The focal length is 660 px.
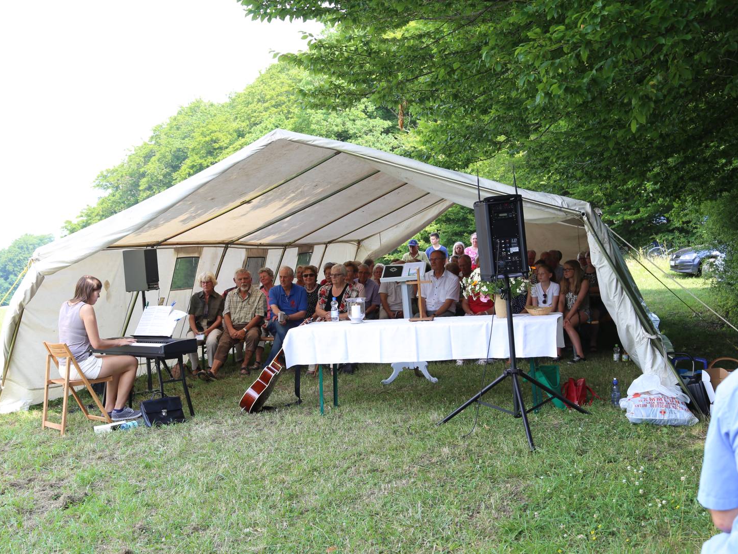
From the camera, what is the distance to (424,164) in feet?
20.2

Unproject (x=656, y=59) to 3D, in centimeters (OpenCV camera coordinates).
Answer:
(232, -176, 532)

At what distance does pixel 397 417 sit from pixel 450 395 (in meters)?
0.92

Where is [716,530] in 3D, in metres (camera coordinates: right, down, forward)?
(1.68, 1.23, 3.19)

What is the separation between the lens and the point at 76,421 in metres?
6.24

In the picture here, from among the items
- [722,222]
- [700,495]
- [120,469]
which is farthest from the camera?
[722,222]

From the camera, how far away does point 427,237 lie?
2412 centimetres

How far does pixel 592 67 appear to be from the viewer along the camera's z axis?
19.4 feet

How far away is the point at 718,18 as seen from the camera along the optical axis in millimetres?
5262

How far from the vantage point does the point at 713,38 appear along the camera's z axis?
19.0 ft

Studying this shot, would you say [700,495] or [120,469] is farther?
[120,469]

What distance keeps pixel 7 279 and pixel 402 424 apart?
59.8 m

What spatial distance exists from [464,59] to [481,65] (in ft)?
0.66

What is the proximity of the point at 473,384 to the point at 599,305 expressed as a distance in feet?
9.91

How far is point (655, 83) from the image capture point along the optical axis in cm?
532

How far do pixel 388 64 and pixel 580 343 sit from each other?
13.6ft

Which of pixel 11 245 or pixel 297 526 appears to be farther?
pixel 11 245

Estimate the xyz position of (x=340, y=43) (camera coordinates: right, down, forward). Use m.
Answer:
(-0.36, -2.92, 8.25)

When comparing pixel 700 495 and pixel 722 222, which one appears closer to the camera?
pixel 700 495

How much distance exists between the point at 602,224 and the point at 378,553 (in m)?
4.17

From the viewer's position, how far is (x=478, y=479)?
13.3 ft

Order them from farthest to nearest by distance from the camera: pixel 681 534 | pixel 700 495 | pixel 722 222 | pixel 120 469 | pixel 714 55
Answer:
pixel 722 222 > pixel 714 55 > pixel 120 469 > pixel 681 534 > pixel 700 495

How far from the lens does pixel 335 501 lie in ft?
12.8
